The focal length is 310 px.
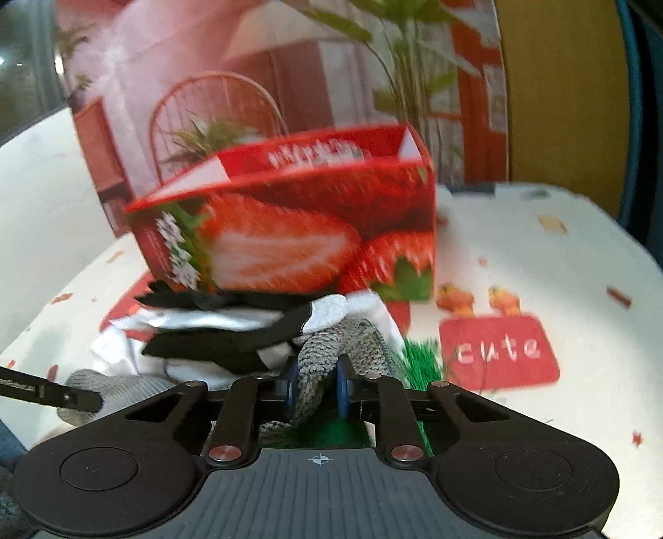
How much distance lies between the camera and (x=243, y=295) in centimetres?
23.3

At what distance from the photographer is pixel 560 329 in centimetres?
20.3

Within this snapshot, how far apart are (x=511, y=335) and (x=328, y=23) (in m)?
0.657

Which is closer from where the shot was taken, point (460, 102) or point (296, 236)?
point (296, 236)

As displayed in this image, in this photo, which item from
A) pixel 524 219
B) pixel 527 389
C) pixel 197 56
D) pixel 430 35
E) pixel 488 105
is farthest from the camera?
pixel 197 56

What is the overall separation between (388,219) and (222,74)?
632 millimetres

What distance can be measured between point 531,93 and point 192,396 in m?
0.730

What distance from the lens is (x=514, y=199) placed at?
427 millimetres

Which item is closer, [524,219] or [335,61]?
[524,219]

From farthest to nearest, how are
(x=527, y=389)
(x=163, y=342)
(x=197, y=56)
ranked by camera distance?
1. (x=197, y=56)
2. (x=163, y=342)
3. (x=527, y=389)

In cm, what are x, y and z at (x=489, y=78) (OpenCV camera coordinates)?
(35.7, -43.9, 45.9)

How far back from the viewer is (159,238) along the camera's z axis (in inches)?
11.46

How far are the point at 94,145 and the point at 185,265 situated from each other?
2.805 ft

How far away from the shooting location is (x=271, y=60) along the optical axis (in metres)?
0.540

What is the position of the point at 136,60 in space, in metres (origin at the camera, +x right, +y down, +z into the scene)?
(-0.492, -0.623, 0.555)

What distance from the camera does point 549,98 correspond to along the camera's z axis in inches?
15.72

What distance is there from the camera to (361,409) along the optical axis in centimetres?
8.7

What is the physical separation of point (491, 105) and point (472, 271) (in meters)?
0.470

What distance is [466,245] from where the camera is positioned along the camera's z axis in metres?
0.336

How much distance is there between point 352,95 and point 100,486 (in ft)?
2.314

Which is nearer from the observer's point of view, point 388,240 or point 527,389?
point 527,389

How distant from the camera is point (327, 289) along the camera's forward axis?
0.284 meters

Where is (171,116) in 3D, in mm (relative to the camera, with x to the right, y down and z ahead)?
(-386, -457, 656)
